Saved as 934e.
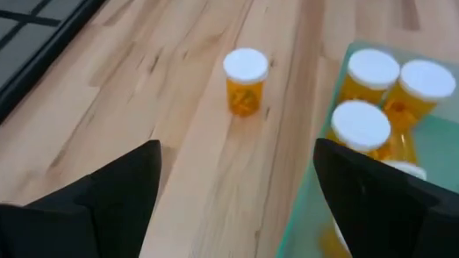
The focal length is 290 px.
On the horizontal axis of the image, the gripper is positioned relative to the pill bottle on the left.
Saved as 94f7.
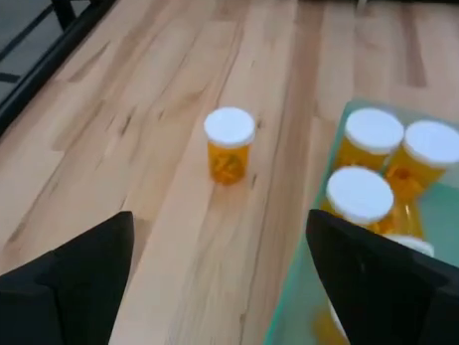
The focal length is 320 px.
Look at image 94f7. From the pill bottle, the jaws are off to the left as seen in the photo.
